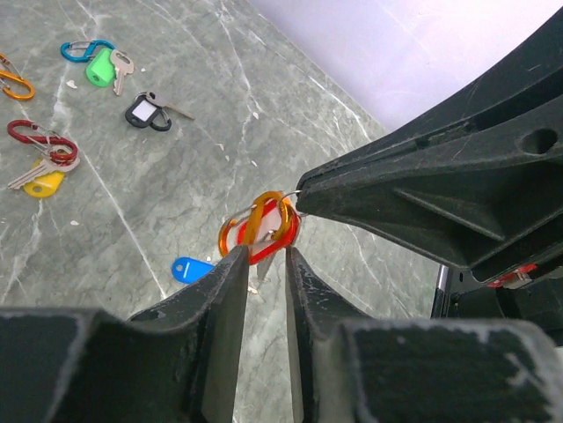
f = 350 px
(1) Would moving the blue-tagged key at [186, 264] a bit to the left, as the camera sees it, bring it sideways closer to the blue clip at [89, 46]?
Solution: yes
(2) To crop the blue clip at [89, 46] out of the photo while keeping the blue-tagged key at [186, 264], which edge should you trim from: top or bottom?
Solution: top
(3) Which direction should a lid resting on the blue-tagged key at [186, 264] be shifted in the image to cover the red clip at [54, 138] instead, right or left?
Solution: left
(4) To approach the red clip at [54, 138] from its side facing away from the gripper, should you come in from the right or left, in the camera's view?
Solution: left
